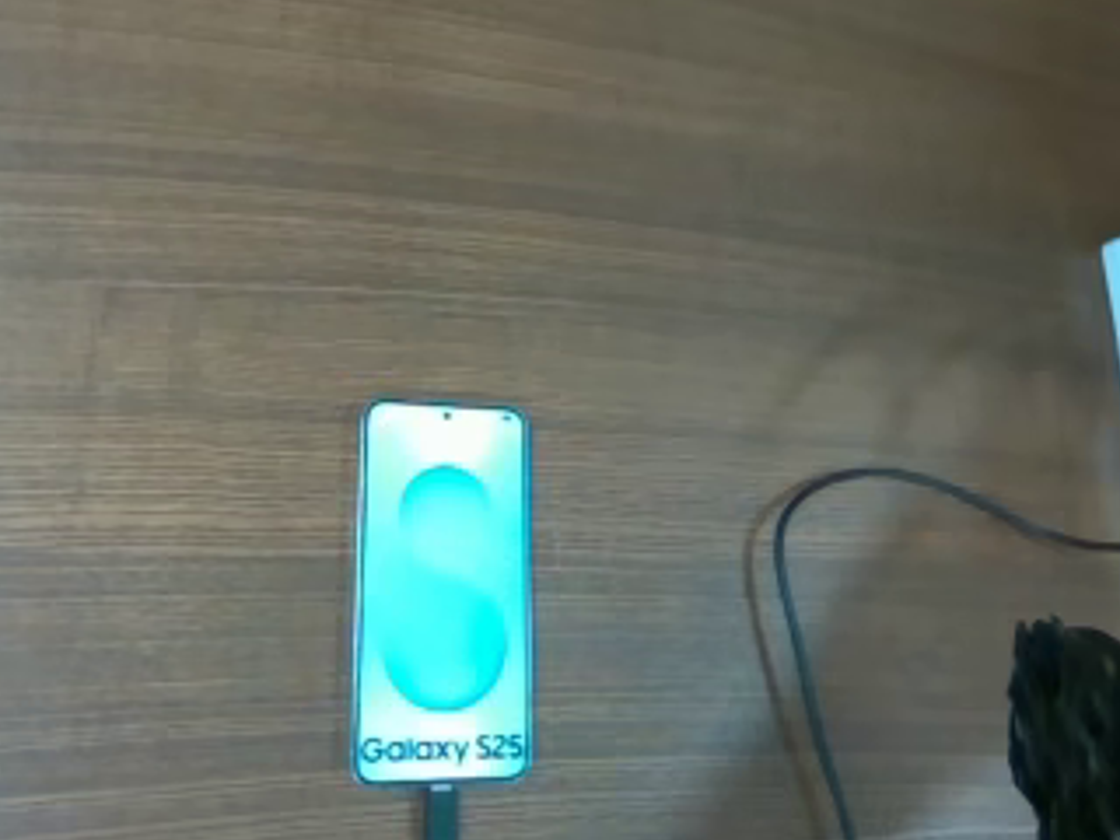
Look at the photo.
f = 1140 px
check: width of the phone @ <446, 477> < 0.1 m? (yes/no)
yes
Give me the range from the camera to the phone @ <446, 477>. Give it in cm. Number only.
46.5
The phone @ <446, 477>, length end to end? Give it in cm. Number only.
14.5
